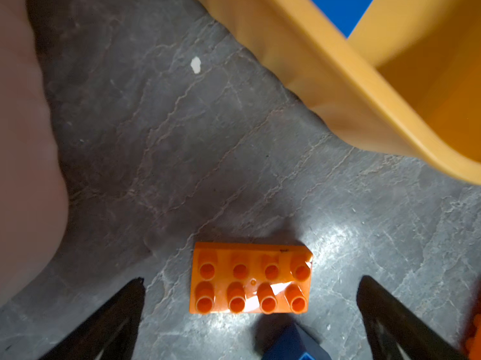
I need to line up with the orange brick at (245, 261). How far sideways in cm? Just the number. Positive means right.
-0.2

